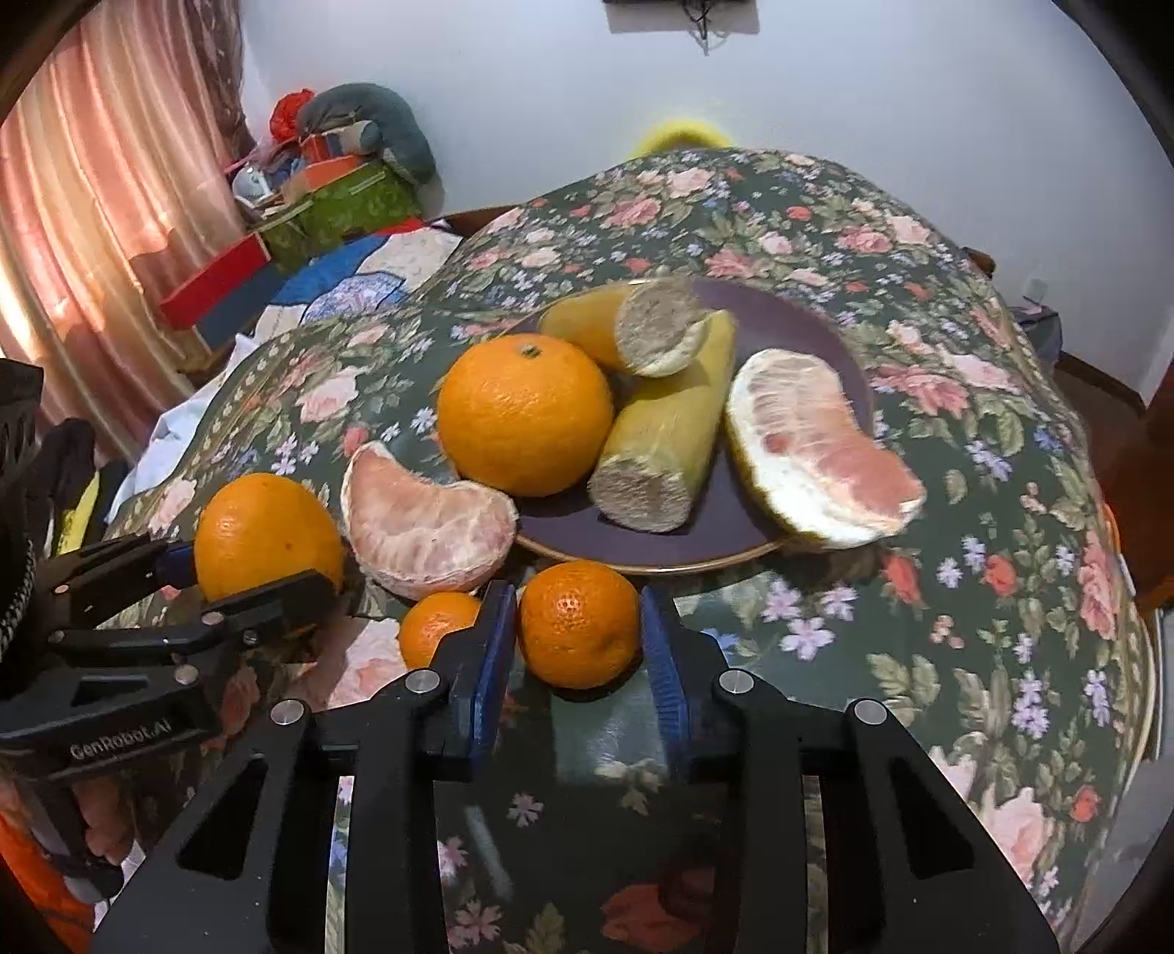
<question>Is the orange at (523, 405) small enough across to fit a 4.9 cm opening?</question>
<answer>No.</answer>
